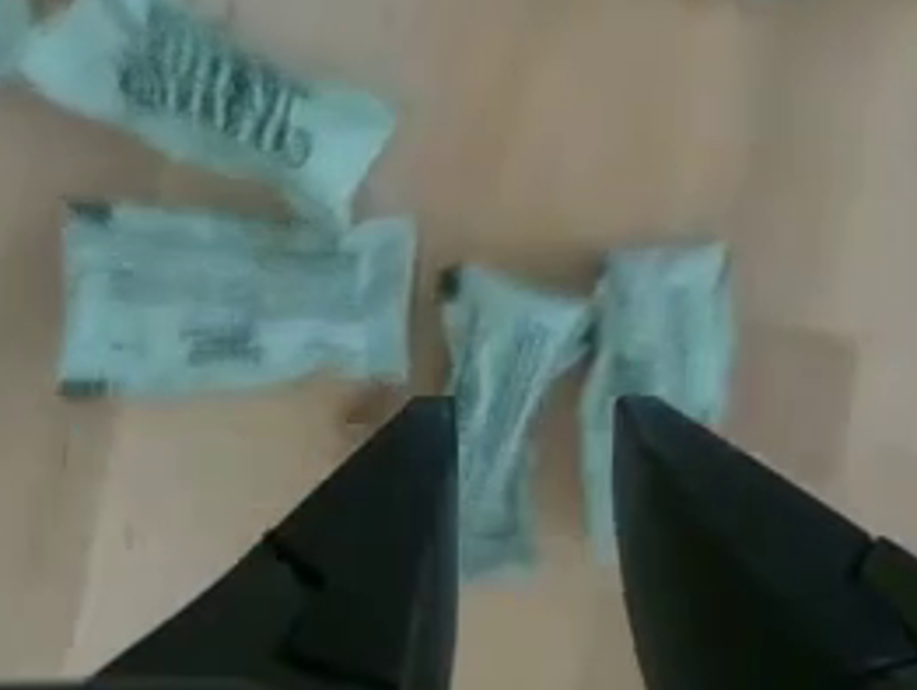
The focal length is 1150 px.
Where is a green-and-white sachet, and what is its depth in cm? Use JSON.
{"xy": [127, 57], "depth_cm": 18.4}
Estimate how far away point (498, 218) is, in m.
0.205
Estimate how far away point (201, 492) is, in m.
0.195
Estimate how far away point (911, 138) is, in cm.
22.1
